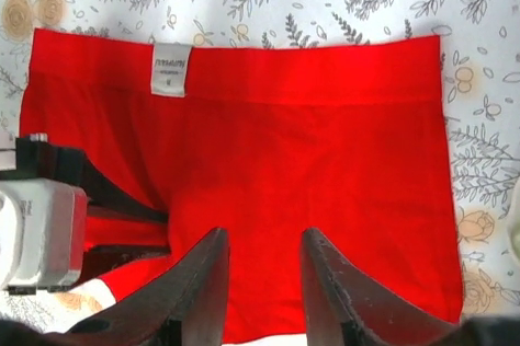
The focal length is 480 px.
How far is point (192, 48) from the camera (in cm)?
32.6
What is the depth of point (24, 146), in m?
0.184
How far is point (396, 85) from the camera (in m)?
0.271
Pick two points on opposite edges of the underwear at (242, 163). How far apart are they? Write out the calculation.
Real span ≈ 20.5 cm
Edge pixels: (239, 342), (244, 48)
Span in the image = √((244 - 239)² + (342 - 48)²) = 294 px
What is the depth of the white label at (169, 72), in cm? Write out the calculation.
Real span ≈ 3.6 cm
Edge pixels: (168, 95), (172, 44)
Span in the image = √((172 - 168)² + (95 - 44)²) = 51 px
Depth = focal length × real span / span in the image = 480 × 3.6 / 51 = 33.9 cm
